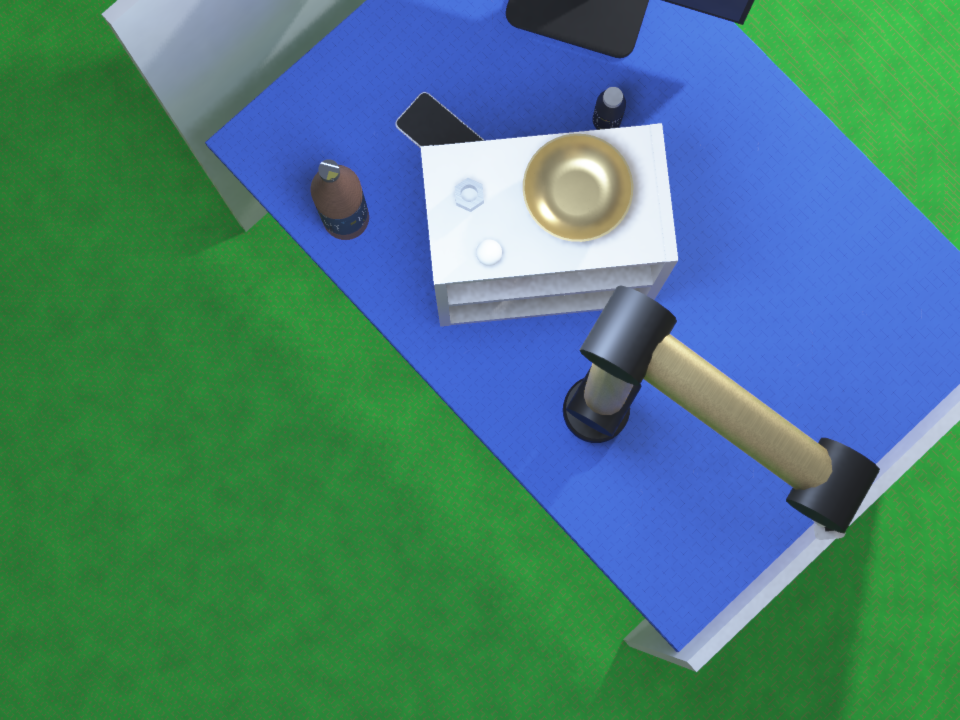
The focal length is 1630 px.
In three-dimensional space, how far apart are the ball at (488, 252) and the bowl at (577, 187)? Answer in feet. Around 0.5 feet.
Give the depth of the spot at pixel (650, 687) relative to the camera. Answer in feet. Around 11.2 feet.
How much distance lies between the spot at pixel (836, 423) and the bottle at (609, 109), point to point? Answer in feet. Around 2.0 feet.
Of the spot at pixel (389, 362) and the bottle at (609, 109), is the latter farther from the camera? No.
How far is the spot at pixel (626, 35) from where the picture was taken? Answer in feet. Around 8.7 feet.
What depth would a depth sensor at the camera report for the bowl at (577, 187)? Answer in feet. Around 7.4 feet.
Compare the spot at pixel (129, 473) with the ball at (488, 252): which one is closer to the camera? The ball at (488, 252).
Work out how far the spot at pixel (319, 76) is from the camera's viewpoint. Answer in feet. Around 8.7 feet.
